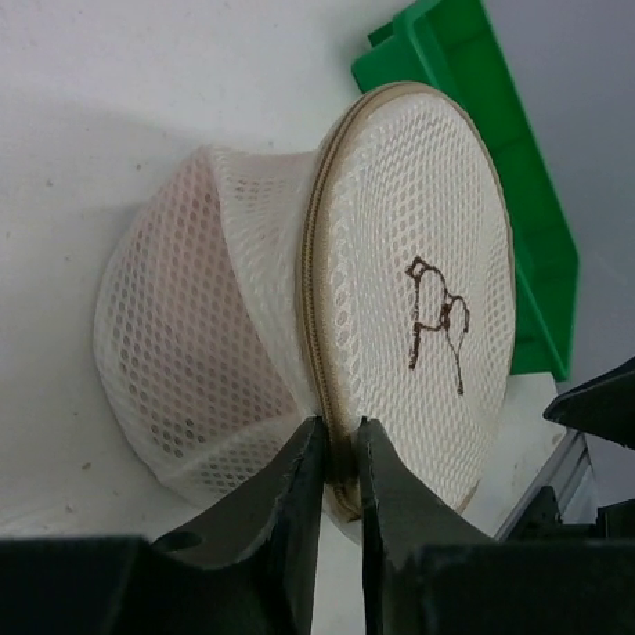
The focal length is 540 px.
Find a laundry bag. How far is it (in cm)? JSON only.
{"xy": [332, 282], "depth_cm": 14.1}
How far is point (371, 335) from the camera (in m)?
0.156
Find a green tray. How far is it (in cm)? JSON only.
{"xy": [440, 44], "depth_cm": 59.6}
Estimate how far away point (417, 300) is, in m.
0.180
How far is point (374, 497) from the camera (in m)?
0.090
